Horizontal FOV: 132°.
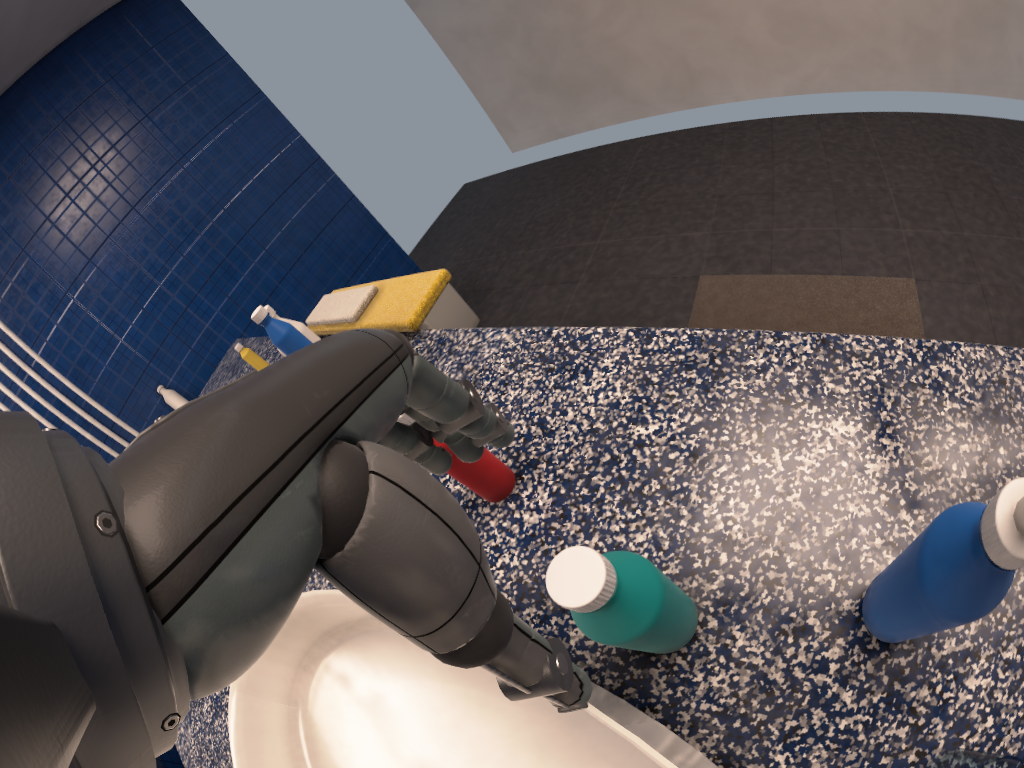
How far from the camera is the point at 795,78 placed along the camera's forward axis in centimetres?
200.2

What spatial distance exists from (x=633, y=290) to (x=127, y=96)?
262.3 centimetres

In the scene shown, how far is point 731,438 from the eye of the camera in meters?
0.40

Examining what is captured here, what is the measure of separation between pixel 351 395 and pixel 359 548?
0.04 m

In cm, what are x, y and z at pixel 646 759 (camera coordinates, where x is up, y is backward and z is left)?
(-29.4, -24.8, -10.5)

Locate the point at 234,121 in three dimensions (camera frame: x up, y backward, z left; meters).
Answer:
(1.350, -1.686, 1.427)

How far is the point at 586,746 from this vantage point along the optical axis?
286mm

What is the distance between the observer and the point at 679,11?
199.6 cm

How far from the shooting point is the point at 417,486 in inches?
3.57

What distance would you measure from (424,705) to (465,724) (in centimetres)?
5.7

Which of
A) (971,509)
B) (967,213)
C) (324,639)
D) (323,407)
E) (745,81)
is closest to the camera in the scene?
(323,407)

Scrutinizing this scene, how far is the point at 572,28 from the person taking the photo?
95.06 inches

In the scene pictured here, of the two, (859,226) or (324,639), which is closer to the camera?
(324,639)

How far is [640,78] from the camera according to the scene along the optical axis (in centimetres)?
257.4

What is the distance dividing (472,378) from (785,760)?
2.010 ft

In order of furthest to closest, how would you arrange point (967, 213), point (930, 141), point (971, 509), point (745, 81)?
point (745, 81)
point (930, 141)
point (967, 213)
point (971, 509)

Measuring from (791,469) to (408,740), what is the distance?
47.9cm

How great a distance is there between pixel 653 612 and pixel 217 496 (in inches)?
9.11

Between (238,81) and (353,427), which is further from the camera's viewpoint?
(238,81)

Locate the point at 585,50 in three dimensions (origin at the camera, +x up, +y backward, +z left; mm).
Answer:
(2408, -2541, -531)

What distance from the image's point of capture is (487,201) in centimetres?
326.1

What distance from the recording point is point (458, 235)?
10.307 ft

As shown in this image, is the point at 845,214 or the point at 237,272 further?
the point at 237,272
